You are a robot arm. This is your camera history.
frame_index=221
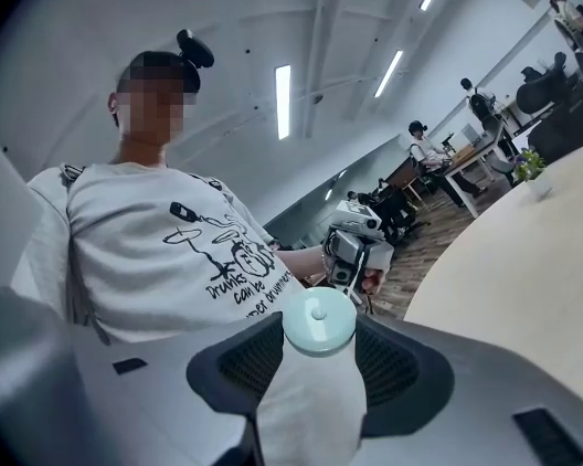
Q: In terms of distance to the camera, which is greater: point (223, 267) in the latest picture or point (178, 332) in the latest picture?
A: point (223, 267) in the latest picture
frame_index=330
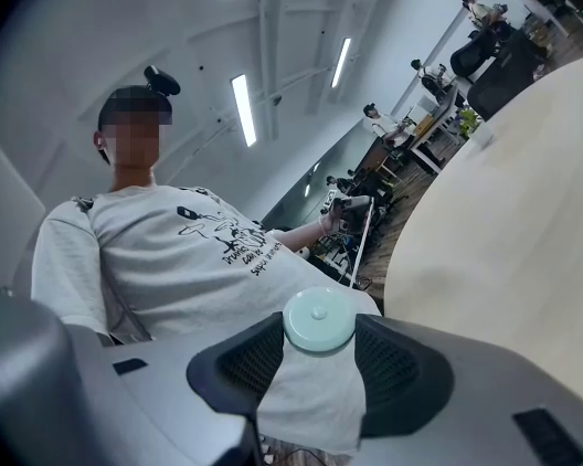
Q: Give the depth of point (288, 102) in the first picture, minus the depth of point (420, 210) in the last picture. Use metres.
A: 1.51 m
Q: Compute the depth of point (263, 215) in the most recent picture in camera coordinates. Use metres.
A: 4.21 m
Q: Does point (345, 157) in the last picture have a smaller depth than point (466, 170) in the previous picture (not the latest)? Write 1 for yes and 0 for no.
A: 0
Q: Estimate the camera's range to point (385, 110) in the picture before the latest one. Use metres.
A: 4.46 m
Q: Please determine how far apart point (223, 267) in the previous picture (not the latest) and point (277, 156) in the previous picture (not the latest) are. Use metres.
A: 4.39 m
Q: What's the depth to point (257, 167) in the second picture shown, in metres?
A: 4.33 m
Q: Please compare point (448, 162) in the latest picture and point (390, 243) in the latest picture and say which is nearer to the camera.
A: point (448, 162) in the latest picture
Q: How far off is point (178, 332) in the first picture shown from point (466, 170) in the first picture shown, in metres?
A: 5.56 m
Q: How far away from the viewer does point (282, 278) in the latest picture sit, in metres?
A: 0.30 m
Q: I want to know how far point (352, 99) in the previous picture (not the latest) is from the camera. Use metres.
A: 3.78 m
